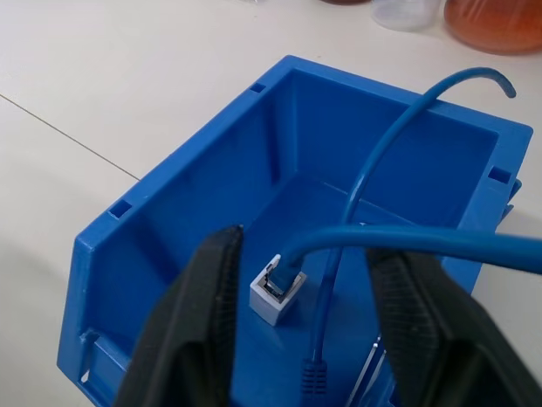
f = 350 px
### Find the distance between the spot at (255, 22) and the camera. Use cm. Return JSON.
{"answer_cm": 40.6}

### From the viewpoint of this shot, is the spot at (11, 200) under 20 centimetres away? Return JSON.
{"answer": false}

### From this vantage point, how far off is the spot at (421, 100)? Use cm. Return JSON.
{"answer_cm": 15.8}

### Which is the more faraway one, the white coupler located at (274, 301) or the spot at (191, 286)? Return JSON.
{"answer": "white coupler located at (274, 301)"}

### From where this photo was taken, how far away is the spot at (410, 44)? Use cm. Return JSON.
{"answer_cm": 35.9}

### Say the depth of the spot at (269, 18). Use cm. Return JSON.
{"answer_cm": 40.9}

